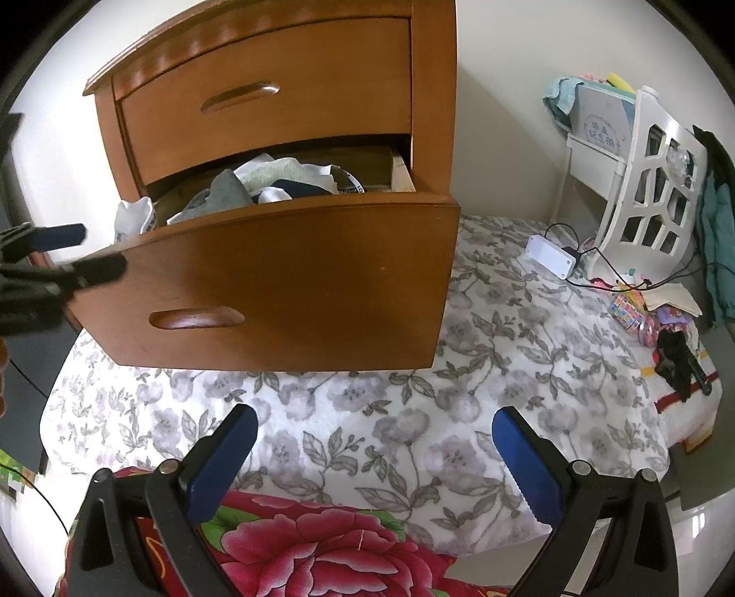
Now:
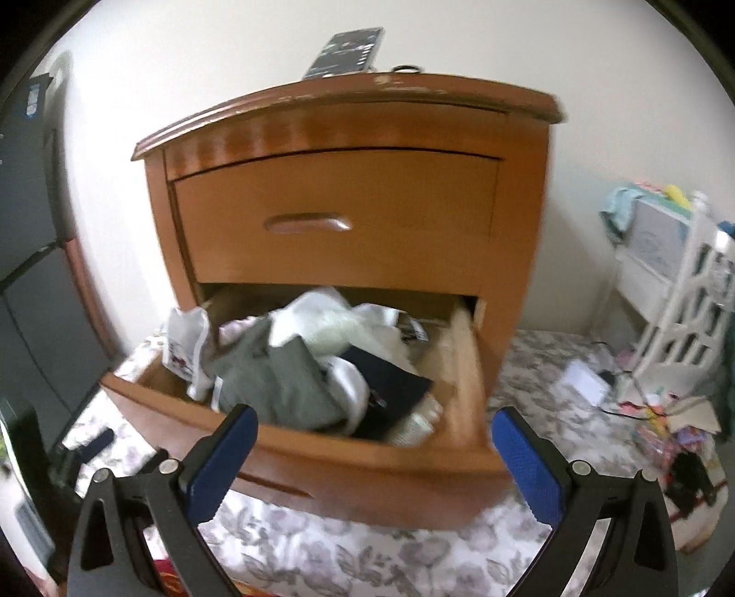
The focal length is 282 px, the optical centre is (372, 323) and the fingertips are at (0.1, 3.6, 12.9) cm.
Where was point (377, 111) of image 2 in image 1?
out of view
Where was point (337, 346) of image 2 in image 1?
[270, 181]
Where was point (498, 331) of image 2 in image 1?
[434, 170]
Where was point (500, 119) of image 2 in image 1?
out of view
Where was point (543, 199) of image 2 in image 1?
[458, 48]
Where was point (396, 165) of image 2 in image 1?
[314, 35]
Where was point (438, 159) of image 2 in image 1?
[351, 24]
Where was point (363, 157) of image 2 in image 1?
[285, 34]
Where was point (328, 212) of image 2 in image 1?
[257, 82]
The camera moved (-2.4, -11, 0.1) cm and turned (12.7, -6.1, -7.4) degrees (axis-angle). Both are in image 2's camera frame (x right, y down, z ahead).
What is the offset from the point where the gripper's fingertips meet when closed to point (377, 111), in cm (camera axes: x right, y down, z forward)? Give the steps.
Same point in image 1: out of view, so can't triangulate
Depth by eye ≈ 19.8 cm
Right of the camera ≈ 0.4 cm
Down from the camera ≈ -18.8 cm
Offset = (right, down, depth) - fingertips = (0.4, -18.8, 19.8) - (0.1, 3.6, 12.9) = (0.3, -22.4, 6.9) cm
Between the fingers? no
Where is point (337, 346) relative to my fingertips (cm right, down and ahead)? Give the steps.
Same point in image 1: (270, 181)
Lens distortion: too large to triangulate
Depth by eye ≈ 26.6 cm
Right of the camera = (x - centre x) × depth / focal length = (337 - 372) × 26.6 / 282 = -3.3 cm
Down from the camera = (y - centre y) × depth / focal length = (346 - 323) × 26.6 / 282 = 2.2 cm
Offset = (right, down, depth) - fingertips = (-3.3, 2.2, 26.6) - (0.1, 3.6, 12.9) = (-3.4, -1.4, 13.7) cm
Between the fingers? no
